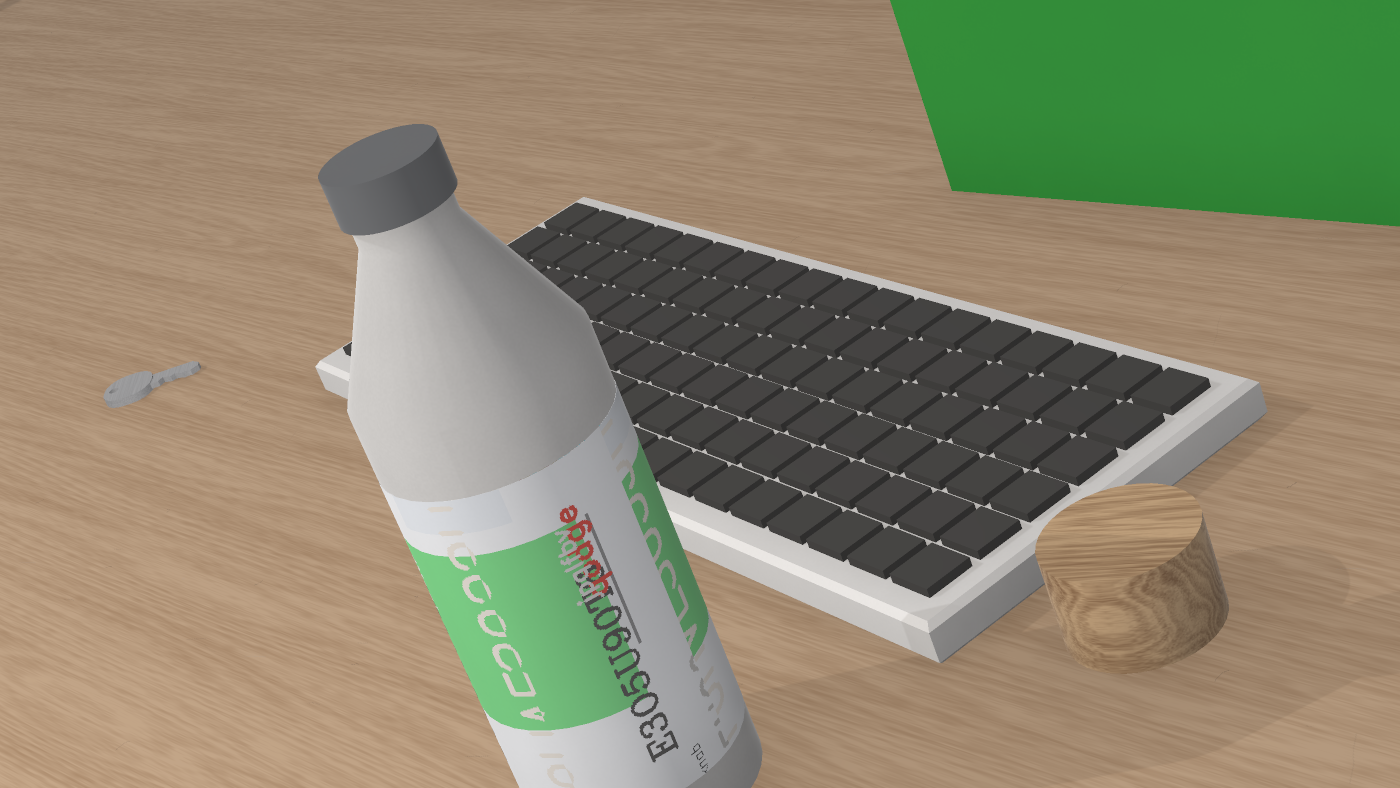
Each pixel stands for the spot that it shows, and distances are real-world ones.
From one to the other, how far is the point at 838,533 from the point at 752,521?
35mm

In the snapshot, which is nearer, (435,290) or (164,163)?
(435,290)

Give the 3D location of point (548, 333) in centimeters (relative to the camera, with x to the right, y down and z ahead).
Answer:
(-3.6, -1.4, 63.3)

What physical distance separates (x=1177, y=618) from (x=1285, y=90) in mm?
229

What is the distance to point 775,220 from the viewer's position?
0.997m

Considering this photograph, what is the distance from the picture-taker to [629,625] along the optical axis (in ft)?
2.155

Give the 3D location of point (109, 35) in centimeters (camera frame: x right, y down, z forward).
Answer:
(-33.7, -20.4, 152.5)

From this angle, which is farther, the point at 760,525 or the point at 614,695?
the point at 760,525

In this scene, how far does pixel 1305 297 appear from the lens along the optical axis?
0.816m

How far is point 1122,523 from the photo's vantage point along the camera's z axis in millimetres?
689

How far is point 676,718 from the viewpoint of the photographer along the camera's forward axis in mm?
671

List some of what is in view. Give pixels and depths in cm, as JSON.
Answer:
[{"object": "key", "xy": [144, 384], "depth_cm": 105.5}, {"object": "cylinder", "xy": [1132, 578], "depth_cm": 66.7}]

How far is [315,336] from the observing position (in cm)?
104.8

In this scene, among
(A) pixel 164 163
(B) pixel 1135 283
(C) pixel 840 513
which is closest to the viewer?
(C) pixel 840 513

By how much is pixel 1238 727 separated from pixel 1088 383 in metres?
0.158

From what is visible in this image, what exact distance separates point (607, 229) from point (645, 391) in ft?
0.467

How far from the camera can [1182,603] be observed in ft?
2.211

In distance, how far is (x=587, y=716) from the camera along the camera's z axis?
0.663 meters
